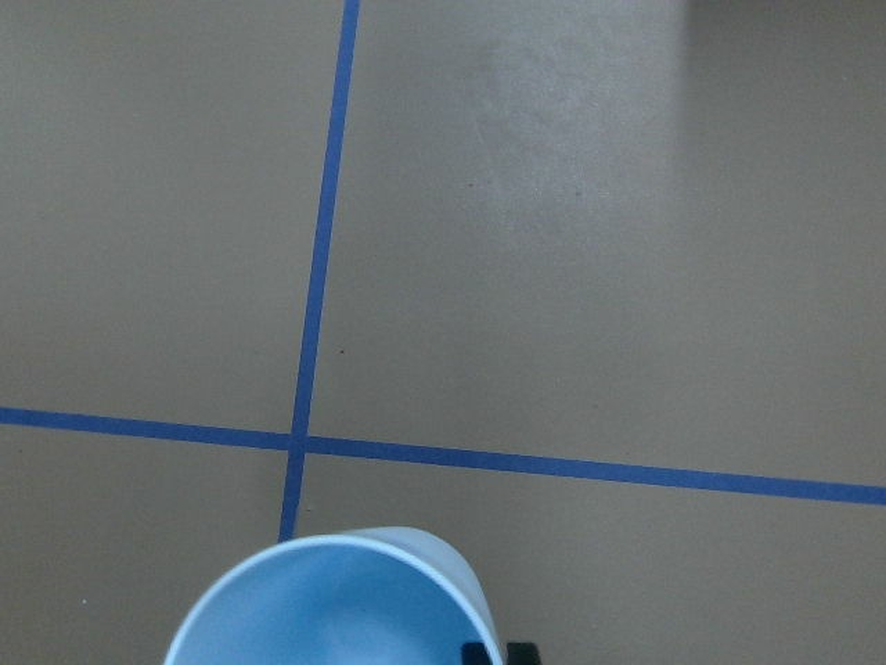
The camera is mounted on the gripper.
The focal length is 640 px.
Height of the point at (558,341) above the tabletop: 0.0 inches.
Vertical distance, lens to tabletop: 15.3 inches.
